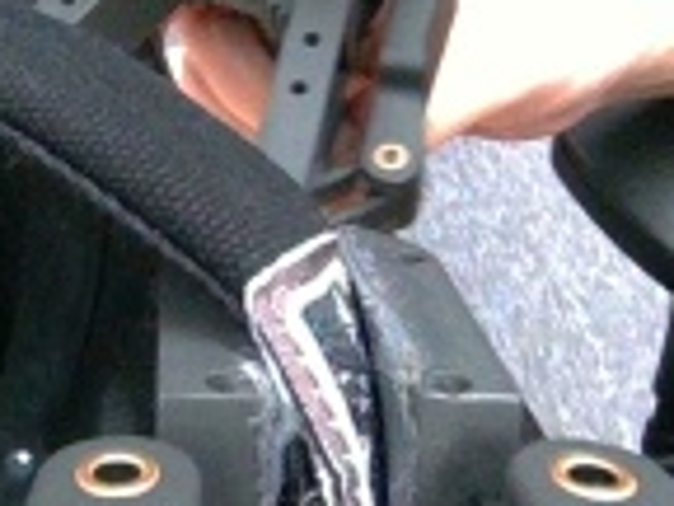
Which is closer to the camera if you compare pixel x=489, y=7 and pixel x=198, y=391? Answer in a sentence.
Answer:
That would be pixel x=198, y=391.
Which is closer to the camera if you compare pixel x=105, y=489 and pixel x=652, y=339? Answer in a sentence.
Answer:
That would be pixel x=105, y=489.
Which is closer to the camera if you compare pixel x=606, y=133 and pixel x=601, y=77? Answer in a sentence.
Answer:
That would be pixel x=601, y=77.
